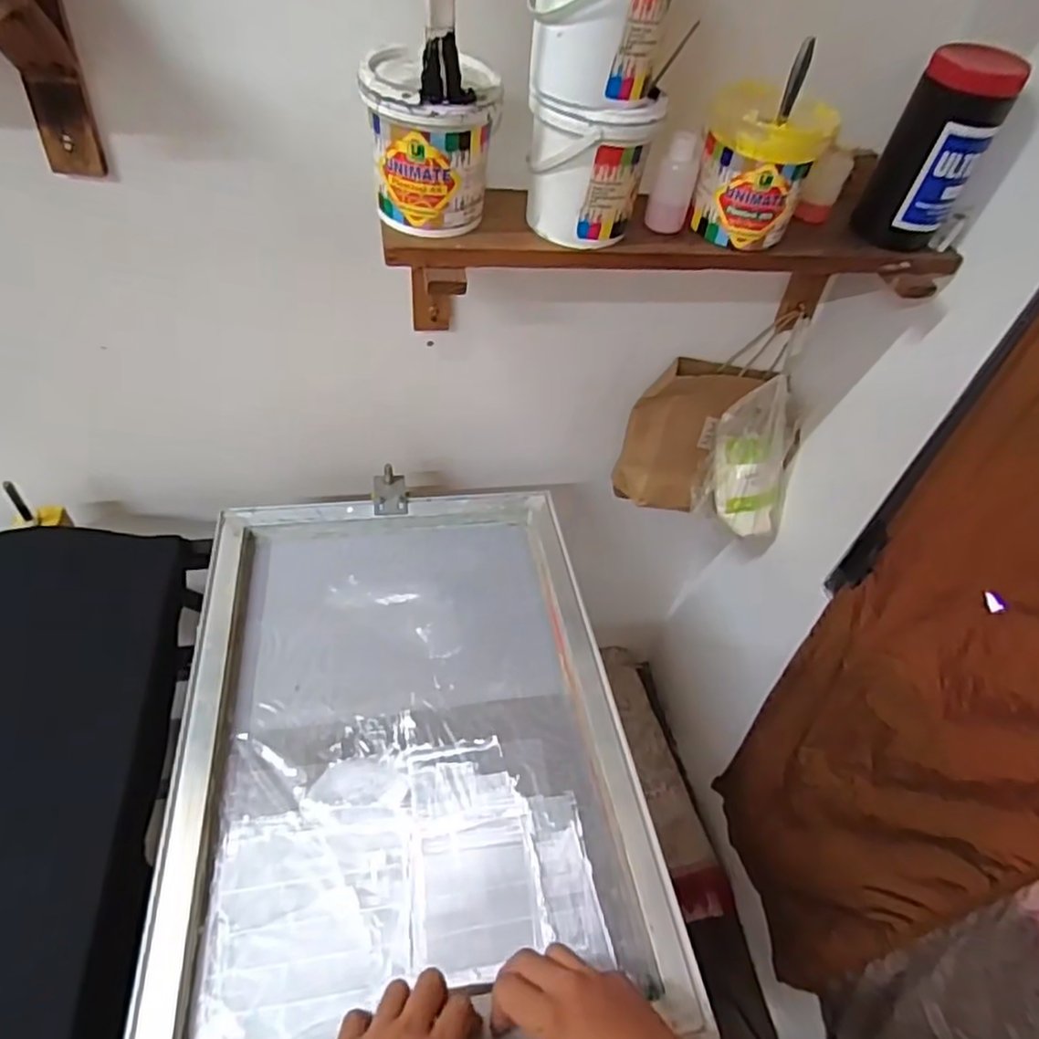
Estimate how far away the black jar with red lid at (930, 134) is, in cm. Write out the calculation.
Edge pixels: (993, 46), (876, 246)
Actual size ≈ 24.5 cm
Size in pixels = √((993 − 876)² + (246 − 46)²) = 232 px
Focal length ≈ 660 px
Distance = focal length × actual size ÷ size in pixels = 660 × 24.5 ÷ 232 = 69.7 cm
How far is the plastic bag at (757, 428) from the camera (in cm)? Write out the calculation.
Edge pixels: (797, 318), (741, 538)
Actual size ≈ 36.1 cm
Size in pixels = √((797 − 741)² + (538 − 318)²) = 227 px
Distance = focal length × actual size ÷ size in pixels = 660 × 36.1 ÷ 227 = 105.0 cm
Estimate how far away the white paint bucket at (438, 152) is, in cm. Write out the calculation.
Edge pixels: (421, 49), (421, 237)
Actual size ≈ 18.1 cm
Size in pixels = 237 − 49 = 188 px
Distance = focal length × actual size ÷ size in pixels = 660 × 18.1 ÷ 188 = 63.5 cm
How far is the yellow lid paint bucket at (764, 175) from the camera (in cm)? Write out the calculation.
Edge pixels: (775, 87), (716, 246)
Actual size ≈ 17.3 cm
Size in pixels = √((775 − 716)² + (246 − 87)²) = 170 px
Distance = focal length × actual size ÷ size in pixels = 660 × 17.3 ÷ 170 = 67.2 cm
